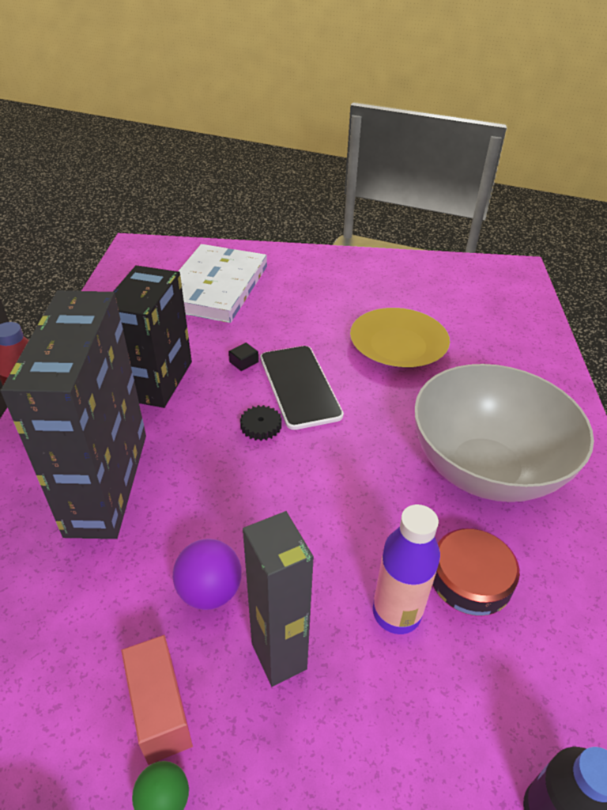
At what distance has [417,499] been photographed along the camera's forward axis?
28.04 inches

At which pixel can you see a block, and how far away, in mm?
(243, 356), 864 mm

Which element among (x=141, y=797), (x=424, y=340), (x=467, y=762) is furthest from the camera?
(x=424, y=340)

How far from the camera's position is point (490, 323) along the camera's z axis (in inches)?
38.39

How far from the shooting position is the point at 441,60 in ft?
10.168

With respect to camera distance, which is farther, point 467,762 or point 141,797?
point 467,762

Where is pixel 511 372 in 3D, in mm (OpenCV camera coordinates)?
(262, -41, 771)

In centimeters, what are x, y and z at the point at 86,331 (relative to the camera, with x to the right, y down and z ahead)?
(-20.6, -6.9, 58.0)

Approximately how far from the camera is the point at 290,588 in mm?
451

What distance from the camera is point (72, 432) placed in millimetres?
551

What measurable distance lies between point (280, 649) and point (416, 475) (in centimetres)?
30.2

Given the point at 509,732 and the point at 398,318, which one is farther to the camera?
the point at 398,318

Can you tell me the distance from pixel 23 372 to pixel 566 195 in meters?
3.380

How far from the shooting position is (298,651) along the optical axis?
20.82 inches

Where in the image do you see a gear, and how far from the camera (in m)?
(261, 422), 0.782 m

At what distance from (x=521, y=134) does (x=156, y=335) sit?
120.35 inches

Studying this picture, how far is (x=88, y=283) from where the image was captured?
3.405 feet

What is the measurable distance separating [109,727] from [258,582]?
20.3 cm

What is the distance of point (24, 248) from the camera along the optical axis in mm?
2742
